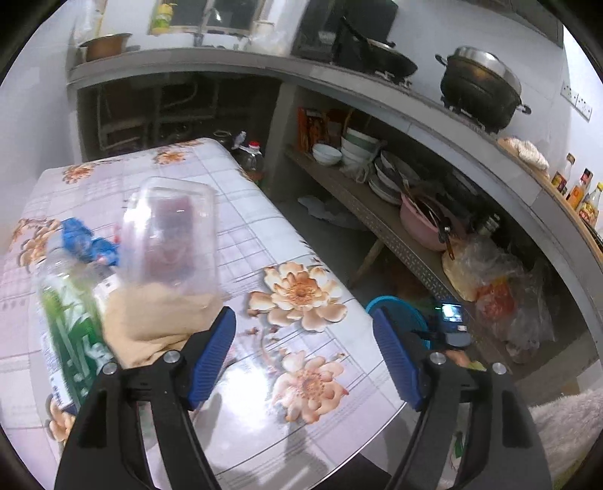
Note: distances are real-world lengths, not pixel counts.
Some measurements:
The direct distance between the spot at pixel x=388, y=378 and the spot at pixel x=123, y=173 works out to 0.64 meters.
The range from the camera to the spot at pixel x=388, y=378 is 0.25 meters.
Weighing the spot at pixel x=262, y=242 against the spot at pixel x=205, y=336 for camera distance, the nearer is the spot at pixel x=205, y=336.
